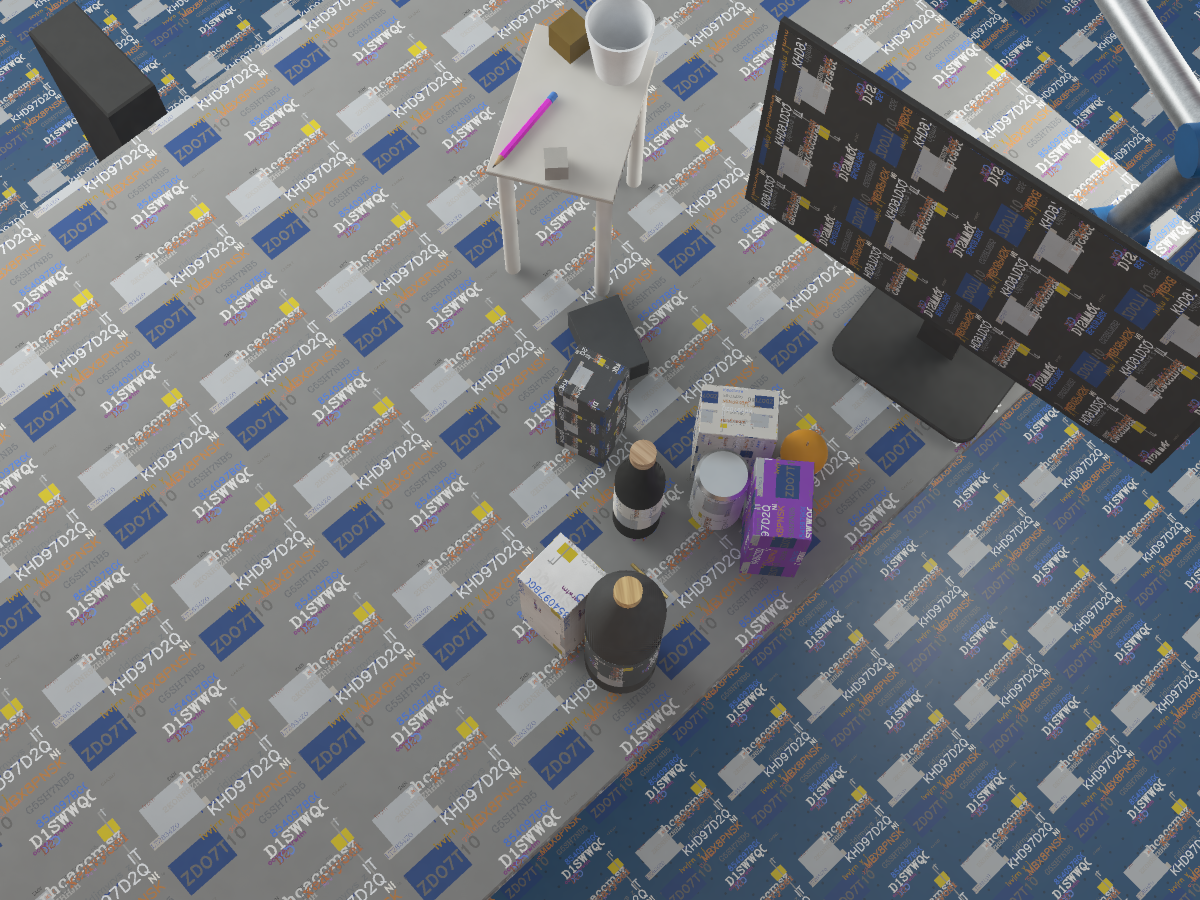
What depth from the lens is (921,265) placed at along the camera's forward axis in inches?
73.05

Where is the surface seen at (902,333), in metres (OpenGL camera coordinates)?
(0.397, 0.153, -2.023)

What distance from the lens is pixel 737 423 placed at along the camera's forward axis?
1.815 metres

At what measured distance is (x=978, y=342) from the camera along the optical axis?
190.9 centimetres

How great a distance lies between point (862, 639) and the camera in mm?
2827

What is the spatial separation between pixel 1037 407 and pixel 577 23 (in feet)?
4.987

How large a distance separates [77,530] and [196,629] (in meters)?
0.203

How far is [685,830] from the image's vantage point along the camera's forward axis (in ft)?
8.869

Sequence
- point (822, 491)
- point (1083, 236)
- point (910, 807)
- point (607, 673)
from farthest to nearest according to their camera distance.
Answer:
point (910, 807), point (822, 491), point (607, 673), point (1083, 236)

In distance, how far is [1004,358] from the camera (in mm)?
1898

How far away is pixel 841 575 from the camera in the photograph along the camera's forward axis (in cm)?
286.9

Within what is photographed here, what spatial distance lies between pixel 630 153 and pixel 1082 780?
4.793 ft

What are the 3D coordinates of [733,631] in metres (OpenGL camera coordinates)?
(0.164, -0.223, -1.890)

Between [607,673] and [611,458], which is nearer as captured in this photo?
[607,673]

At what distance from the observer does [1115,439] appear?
1.876 metres

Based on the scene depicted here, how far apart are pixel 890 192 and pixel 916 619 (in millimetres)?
1253

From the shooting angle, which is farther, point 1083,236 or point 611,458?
point 611,458
